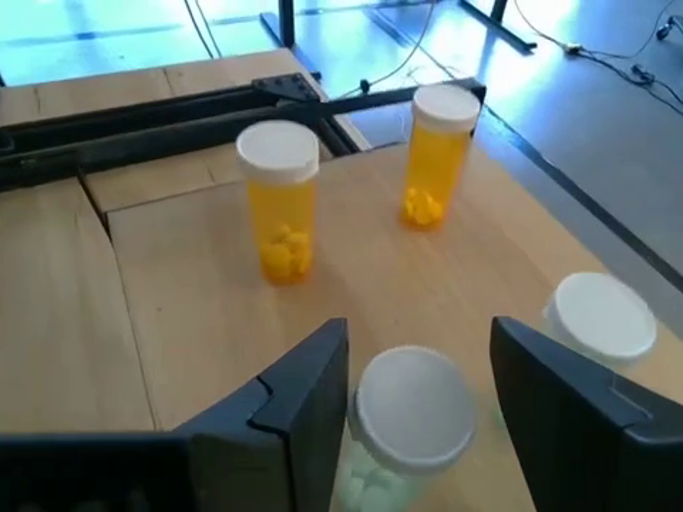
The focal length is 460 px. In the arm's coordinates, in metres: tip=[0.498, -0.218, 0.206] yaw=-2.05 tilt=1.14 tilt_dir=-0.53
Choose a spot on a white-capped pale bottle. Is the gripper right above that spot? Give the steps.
White-capped pale bottle: at (409, 410)
Where the gripper would land: (398, 440)
Gap right in the picture ≈ -0.006 m (measured parallel to the ground, though from here the point appears right of the landing spot)
Gap up in the picture ≈ -0.021 m (measured parallel to the ground, though from here the point appears above the landing spot)
Picture right, in the arm's axes = (cos(yaw), sin(yaw)) = (cos(-2.05), sin(-2.05)) = (-0.461, -0.887)
Picture up, in the arm's axes = (-sin(yaw), cos(yaw)) = (0.887, -0.461)
Move = gap right * picture right + gap up * picture up = -0.006 * (-0.461, -0.887) + (-0.021) * (0.887, -0.461) = (-0.016, 0.015) m
Target = tip + move = (0.498, -0.218) + (-0.016, 0.015) = (0.482, -0.203) m
Length of the move = sqrt((-0.016)^2 + 0.015^2) = 0.022 m
Lined up (within 0.02 m)? 0.022 >= 0.02, so no
